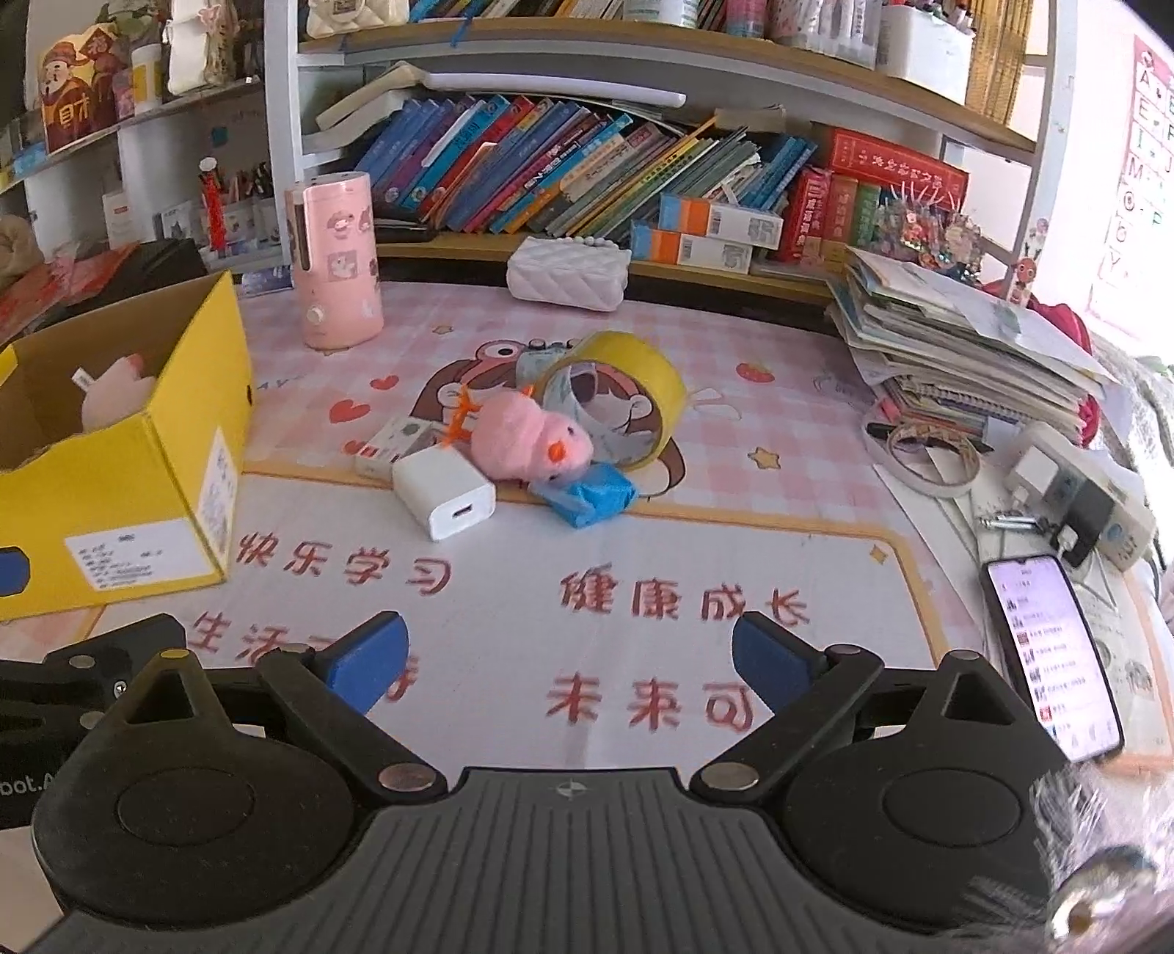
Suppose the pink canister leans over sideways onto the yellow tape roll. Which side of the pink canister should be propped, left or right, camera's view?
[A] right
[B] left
A
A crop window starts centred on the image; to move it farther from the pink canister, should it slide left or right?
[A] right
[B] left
A
